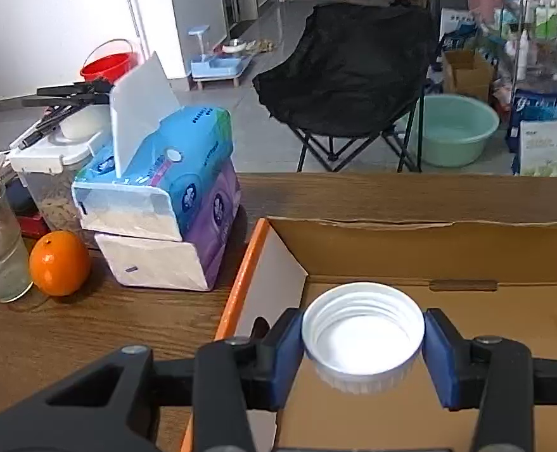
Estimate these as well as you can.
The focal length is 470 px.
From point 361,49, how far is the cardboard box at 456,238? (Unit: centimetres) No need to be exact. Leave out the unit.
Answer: 134
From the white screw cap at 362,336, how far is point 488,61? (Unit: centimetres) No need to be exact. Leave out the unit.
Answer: 228
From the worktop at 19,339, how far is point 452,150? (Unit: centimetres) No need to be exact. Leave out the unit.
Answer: 164
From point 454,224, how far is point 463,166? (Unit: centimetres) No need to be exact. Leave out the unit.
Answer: 155
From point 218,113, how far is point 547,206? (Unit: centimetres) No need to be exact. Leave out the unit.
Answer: 35
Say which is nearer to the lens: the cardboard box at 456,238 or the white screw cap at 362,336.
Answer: white screw cap
